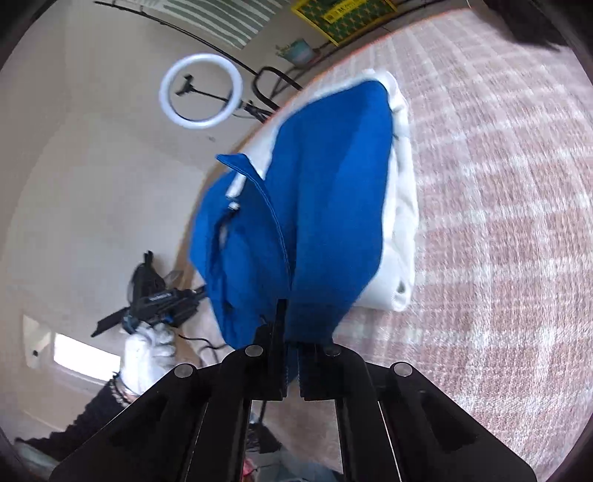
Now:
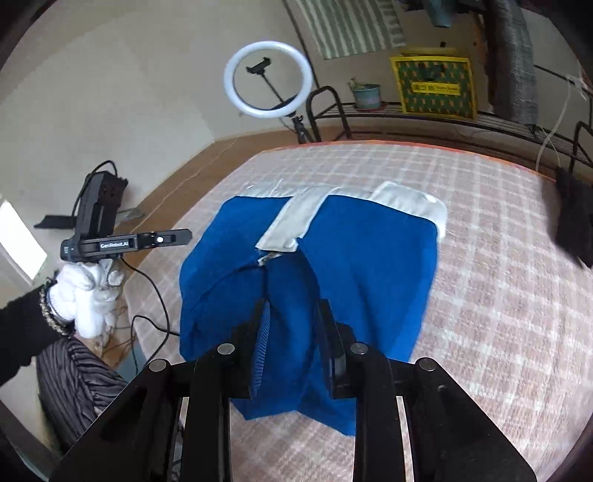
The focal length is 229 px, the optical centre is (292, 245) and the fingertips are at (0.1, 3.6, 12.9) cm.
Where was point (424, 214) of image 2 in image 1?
[363, 80]
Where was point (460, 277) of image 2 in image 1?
[445, 116]
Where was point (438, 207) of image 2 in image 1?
[380, 74]
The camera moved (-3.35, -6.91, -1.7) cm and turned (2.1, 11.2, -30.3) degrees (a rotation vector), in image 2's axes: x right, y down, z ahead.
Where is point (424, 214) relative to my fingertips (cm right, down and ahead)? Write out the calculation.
In image 1: (363, 80)
Lens distortion: too large to triangulate
Depth ~ 20.7 cm
Right of the camera ~ 13.7 cm
Down from the camera ~ -3.2 cm
Offset = (right, down, depth) - fingertips = (13.7, -3.2, 20.7) - (0.1, 3.6, 12.9) = (13.6, -6.8, 7.8) cm
Is that point where the fingertips would close? no
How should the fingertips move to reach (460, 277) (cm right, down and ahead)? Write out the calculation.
In image 1: (445, 116)
Lens distortion: too large to triangulate
Depth ~ 20.1 cm
Right of the camera ~ 18.5 cm
Down from the camera ~ 3.5 cm
Offset = (right, down, depth) - fingertips = (18.5, 3.5, 20.1) - (0.1, 3.6, 12.9) = (18.4, -0.1, 7.2) cm
Is that point where the fingertips would close? no
